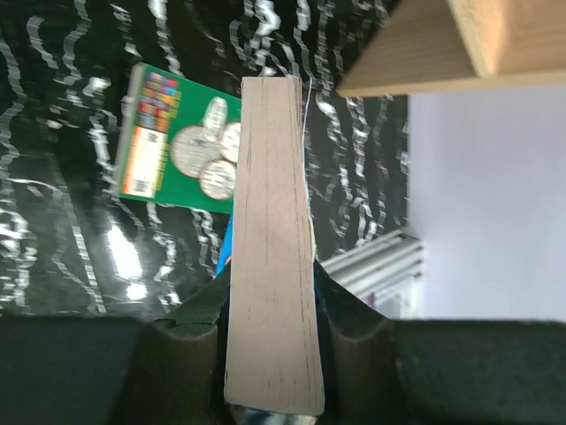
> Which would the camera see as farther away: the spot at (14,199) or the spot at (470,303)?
The spot at (470,303).
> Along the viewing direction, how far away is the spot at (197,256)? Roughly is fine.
427 mm.
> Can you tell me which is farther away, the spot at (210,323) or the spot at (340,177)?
The spot at (340,177).
